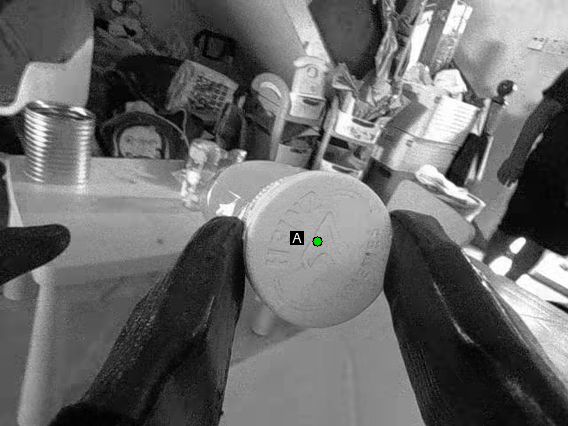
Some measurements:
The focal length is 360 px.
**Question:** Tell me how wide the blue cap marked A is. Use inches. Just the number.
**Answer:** 1.4

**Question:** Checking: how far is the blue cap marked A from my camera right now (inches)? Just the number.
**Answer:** 3.5

